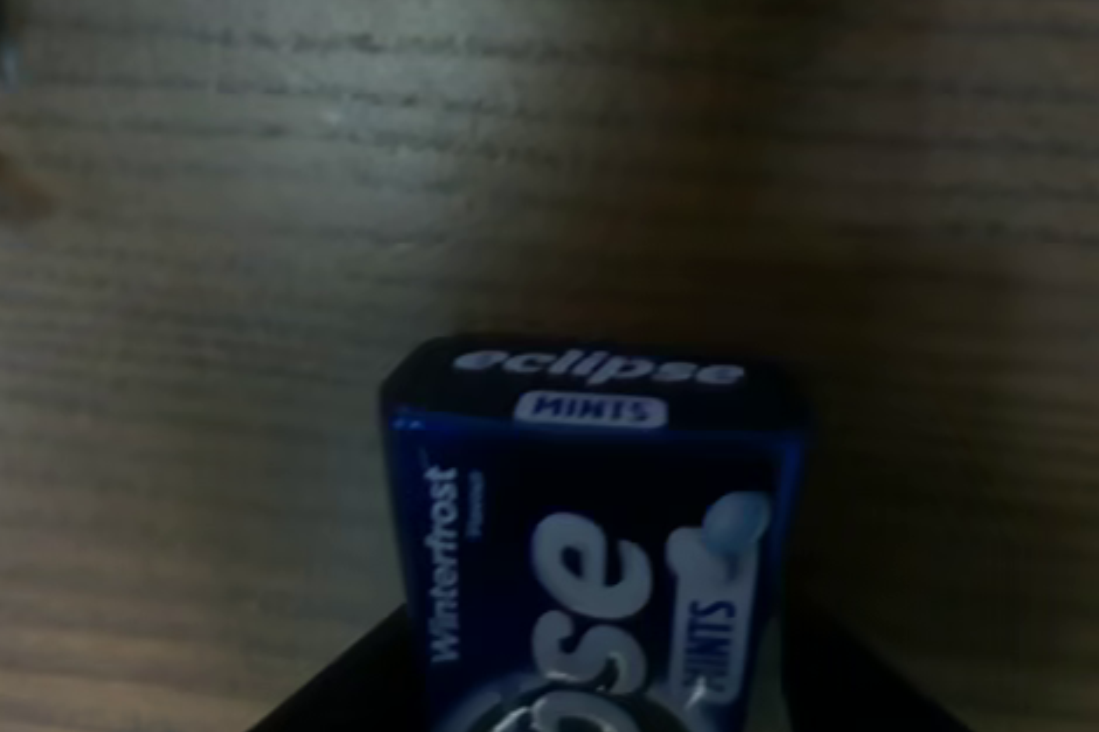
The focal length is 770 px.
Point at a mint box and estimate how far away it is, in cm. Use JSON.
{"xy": [592, 557], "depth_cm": 6.8}
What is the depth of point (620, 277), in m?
0.082
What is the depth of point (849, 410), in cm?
8.6
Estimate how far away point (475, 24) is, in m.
0.074
